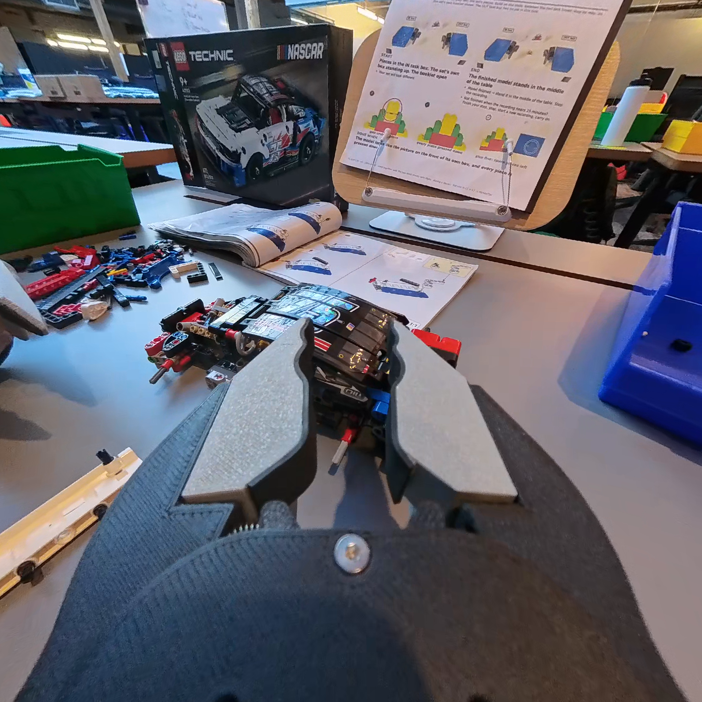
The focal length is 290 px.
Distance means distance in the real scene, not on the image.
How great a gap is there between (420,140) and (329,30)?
0.675ft

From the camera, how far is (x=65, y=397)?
0.753ft

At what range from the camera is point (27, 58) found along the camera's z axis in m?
4.692

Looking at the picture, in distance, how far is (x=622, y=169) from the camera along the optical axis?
2436mm

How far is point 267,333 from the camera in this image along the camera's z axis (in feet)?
0.604

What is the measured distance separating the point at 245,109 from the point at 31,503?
26.63 inches

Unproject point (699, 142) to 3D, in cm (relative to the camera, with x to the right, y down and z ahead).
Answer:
(142.9, -85.4, 120.6)

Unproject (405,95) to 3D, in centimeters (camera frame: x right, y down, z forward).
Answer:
(7.9, -36.9, 42.5)

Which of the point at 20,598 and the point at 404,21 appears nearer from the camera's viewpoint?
the point at 20,598

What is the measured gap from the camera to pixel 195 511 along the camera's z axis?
0.060 m

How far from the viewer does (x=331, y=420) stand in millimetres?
208

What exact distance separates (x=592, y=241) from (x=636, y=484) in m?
2.020

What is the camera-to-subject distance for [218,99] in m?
0.581

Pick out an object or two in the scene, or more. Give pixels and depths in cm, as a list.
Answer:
- open booklet (342, 262): 41.7 cm

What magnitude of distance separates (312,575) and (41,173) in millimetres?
619

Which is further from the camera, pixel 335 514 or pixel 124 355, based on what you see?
pixel 124 355

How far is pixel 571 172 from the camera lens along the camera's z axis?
37.9 centimetres

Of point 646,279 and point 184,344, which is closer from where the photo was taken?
point 184,344
